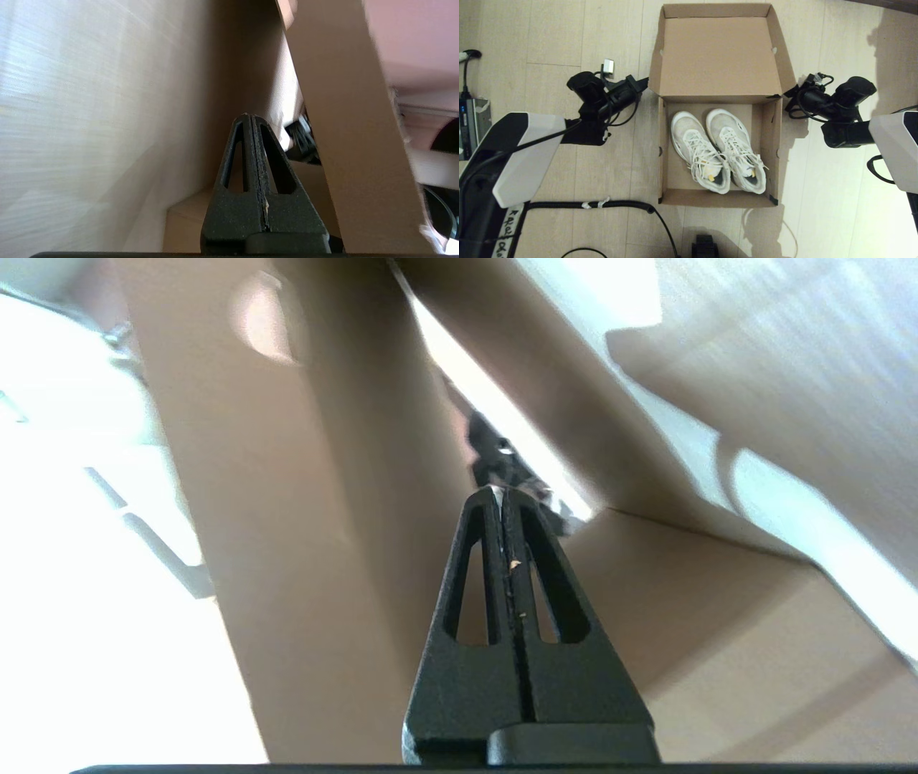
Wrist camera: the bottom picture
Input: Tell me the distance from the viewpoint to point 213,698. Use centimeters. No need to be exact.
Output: Roughly 157 cm from the viewpoint.
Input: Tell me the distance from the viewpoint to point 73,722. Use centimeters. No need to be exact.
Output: Roughly 153 cm from the viewpoint.
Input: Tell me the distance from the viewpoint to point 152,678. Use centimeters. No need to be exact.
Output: Roughly 158 cm from the viewpoint.
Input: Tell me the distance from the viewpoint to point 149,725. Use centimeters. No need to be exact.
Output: Roughly 154 cm from the viewpoint.
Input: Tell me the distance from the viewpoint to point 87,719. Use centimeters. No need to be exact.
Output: Roughly 153 cm from the viewpoint.
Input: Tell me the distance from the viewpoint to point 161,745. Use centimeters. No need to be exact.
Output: Roughly 153 cm from the viewpoint.
